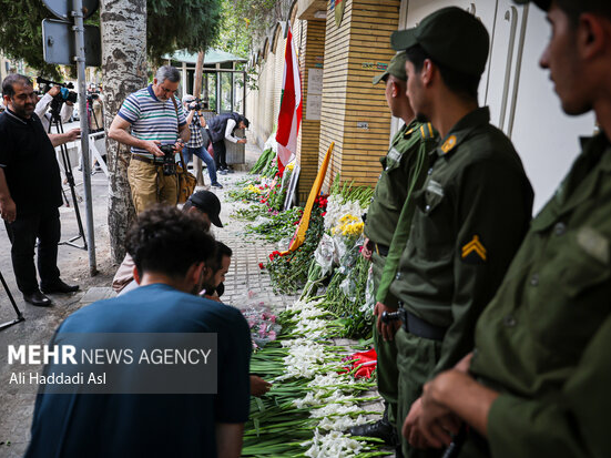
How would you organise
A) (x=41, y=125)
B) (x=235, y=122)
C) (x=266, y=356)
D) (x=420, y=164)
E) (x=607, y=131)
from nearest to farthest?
(x=607, y=131) → (x=420, y=164) → (x=266, y=356) → (x=41, y=125) → (x=235, y=122)

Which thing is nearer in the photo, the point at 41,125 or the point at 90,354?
the point at 90,354

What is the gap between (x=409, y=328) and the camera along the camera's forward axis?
183cm

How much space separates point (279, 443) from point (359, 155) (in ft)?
12.0

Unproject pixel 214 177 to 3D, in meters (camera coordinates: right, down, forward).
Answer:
(-2.04, -1.14, 11.03)

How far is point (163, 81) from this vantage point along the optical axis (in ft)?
16.4

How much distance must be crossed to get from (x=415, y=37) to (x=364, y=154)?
3.83 metres

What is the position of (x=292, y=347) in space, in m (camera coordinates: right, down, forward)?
(-0.10, 0.89, 3.69)

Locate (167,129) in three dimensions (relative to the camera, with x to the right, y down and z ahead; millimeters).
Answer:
(-1439, -1045, 5158)

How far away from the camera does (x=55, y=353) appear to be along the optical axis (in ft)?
4.91

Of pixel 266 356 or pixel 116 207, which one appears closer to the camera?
pixel 266 356

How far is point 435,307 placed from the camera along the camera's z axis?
1.69 metres

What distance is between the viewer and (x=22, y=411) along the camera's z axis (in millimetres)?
3230

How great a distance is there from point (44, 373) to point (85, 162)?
14.6 feet

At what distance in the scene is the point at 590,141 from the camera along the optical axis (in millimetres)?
1085

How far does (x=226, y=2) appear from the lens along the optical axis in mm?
20223

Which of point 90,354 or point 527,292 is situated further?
point 90,354

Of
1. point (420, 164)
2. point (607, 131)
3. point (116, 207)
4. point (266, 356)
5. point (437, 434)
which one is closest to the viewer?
point (607, 131)

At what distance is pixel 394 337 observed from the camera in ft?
7.64

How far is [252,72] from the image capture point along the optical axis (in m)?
21.1

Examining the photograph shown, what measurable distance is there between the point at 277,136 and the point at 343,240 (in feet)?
11.4

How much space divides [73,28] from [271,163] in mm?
6983

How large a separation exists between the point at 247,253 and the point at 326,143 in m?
1.85
